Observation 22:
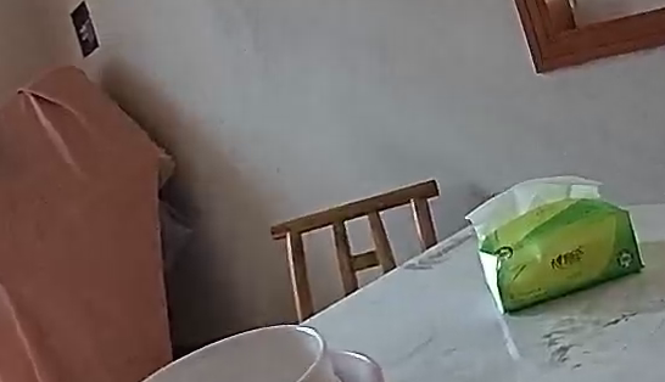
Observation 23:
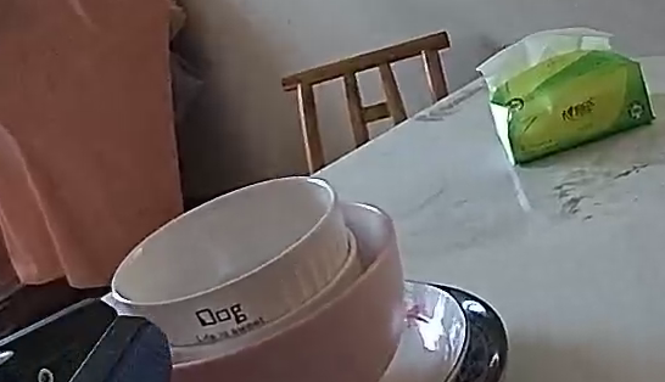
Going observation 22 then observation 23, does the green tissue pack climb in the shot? yes
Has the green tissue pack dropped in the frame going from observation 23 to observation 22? yes
